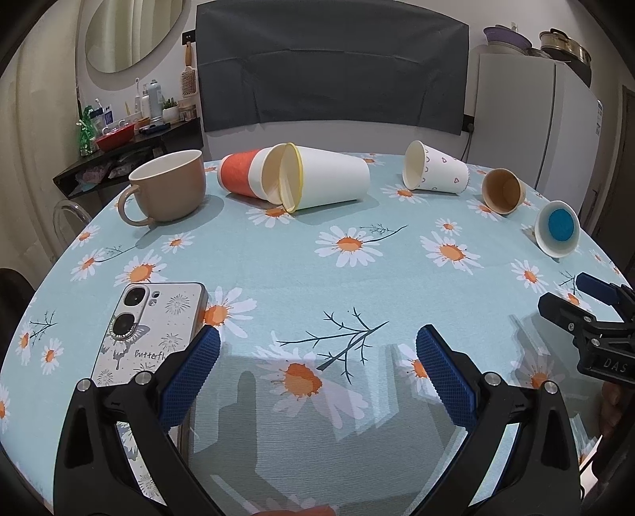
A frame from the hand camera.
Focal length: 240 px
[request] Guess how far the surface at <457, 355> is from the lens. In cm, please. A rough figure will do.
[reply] The depth is 8 cm.
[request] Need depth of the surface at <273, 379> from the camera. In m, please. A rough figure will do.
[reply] Approximately 0.13 m.
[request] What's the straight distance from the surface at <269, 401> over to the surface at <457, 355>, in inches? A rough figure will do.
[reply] ~4 in
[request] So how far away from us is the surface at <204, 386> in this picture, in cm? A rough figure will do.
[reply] Somewhere near 12 cm.
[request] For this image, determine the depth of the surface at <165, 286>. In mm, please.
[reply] About 161 mm.
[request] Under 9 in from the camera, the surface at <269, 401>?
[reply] yes
